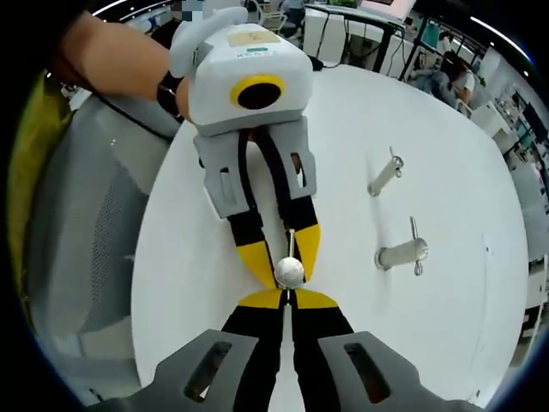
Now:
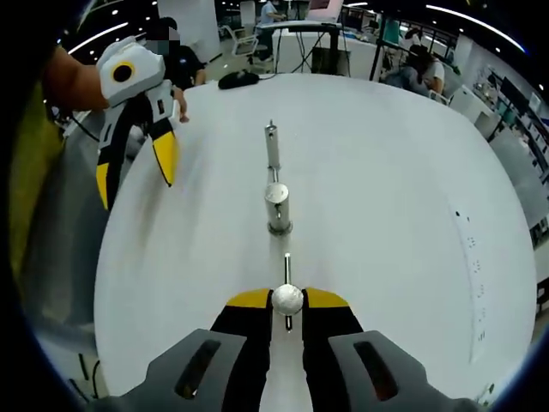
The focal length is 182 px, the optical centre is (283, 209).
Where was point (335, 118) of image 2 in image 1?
[411, 138]
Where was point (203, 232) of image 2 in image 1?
hidden
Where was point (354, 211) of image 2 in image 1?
[431, 245]
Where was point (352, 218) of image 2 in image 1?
[430, 252]
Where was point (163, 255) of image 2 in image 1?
[252, 289]
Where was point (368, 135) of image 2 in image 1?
[436, 163]
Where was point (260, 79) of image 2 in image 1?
[323, 68]
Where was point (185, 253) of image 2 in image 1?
hidden
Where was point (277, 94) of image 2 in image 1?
[350, 92]
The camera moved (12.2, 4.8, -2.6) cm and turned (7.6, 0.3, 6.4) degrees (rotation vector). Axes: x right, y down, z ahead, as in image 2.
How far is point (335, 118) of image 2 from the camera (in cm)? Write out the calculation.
Match in image 1: (411, 138)
Lens distortion: too large to triangulate
Estimated depth: about 29.7 cm
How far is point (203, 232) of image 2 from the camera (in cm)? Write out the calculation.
Match in image 1: hidden, so can't triangulate
Estimated depth: about 19.3 cm
